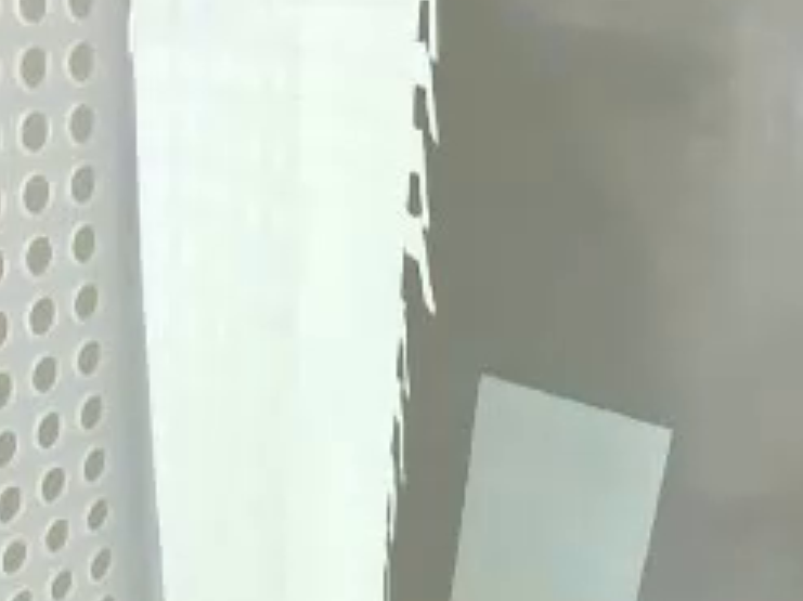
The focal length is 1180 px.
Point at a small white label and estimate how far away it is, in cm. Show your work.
Position in the image: (560, 531)
Edge pixels: (463, 508), (647, 549)
Apparent size = √((647 − 463)² + (549 − 508)²) = 189 px
Physical size ≈ 3.4 cm
Depth = focal length × physical size ÷ apparent size = 1180 × 3.4 ÷ 189 = 21.2 cm
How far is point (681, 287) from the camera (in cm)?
18.1
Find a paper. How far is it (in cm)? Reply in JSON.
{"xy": [284, 261], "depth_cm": 20.9}
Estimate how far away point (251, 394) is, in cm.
22.5
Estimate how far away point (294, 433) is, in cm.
21.8
